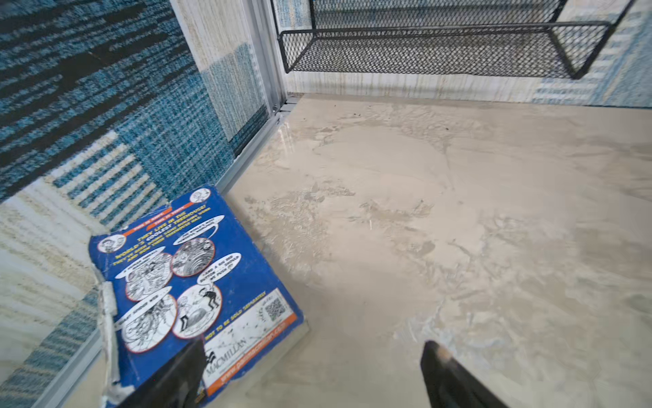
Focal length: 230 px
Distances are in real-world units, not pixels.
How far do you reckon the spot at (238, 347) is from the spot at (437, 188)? It comes to 24.0 cm.
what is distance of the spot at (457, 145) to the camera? About 30.0 cm from the camera.
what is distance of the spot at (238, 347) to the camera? Roughly 15.4 cm.
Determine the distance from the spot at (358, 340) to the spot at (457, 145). I'd say 26.1 cm.
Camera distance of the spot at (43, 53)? Its depth is about 18.6 cm.
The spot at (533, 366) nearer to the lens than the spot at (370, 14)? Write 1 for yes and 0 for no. 1
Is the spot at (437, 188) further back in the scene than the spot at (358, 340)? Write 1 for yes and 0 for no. 1
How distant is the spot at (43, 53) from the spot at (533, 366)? They're about 42.5 cm apart.
